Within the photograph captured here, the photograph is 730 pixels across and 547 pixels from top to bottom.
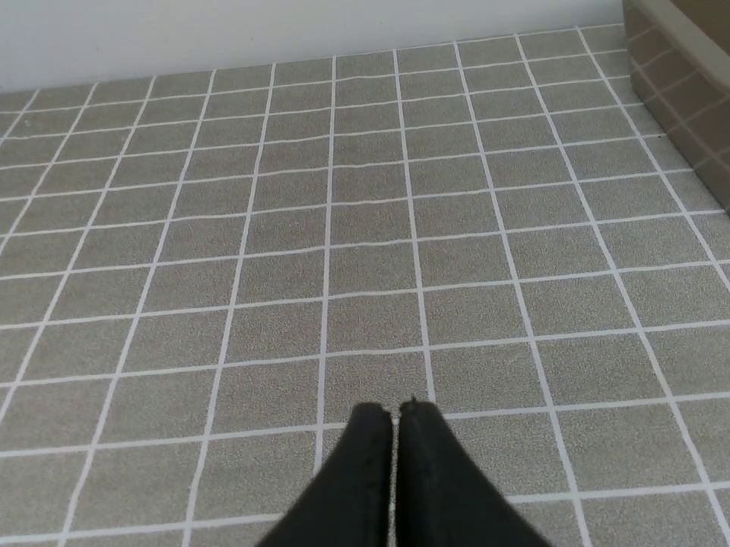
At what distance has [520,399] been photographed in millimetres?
282

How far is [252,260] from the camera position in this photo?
36.9cm

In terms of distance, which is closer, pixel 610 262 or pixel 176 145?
pixel 610 262

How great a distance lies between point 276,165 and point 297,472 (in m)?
0.228

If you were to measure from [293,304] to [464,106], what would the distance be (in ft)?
0.688

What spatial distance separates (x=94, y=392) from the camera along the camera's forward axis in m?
0.310

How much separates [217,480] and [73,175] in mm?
271

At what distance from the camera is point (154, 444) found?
0.933ft

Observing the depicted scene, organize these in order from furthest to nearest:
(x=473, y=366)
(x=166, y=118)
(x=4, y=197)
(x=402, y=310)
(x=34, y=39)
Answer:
(x=34, y=39) → (x=166, y=118) → (x=4, y=197) → (x=402, y=310) → (x=473, y=366)

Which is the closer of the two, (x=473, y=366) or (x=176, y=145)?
(x=473, y=366)

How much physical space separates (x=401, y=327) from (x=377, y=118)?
0.657 ft

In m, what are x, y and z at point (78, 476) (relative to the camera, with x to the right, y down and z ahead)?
(-0.114, 0.081, 0.277)

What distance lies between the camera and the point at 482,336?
310 mm

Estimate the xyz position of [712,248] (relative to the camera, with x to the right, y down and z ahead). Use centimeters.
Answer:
(17.2, -1.3, 33.7)

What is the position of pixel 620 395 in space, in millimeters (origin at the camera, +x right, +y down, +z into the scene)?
(104, 50, 278)

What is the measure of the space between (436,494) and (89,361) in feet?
0.912

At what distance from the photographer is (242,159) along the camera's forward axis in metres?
0.448

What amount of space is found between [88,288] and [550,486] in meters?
0.252

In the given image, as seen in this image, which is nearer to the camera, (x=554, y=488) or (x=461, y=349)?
(x=554, y=488)

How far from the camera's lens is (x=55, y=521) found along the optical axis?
26.3cm

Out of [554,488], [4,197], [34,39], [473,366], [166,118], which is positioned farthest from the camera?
[34,39]

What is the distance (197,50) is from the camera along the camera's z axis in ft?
1.823

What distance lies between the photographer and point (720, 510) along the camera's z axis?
0.237m
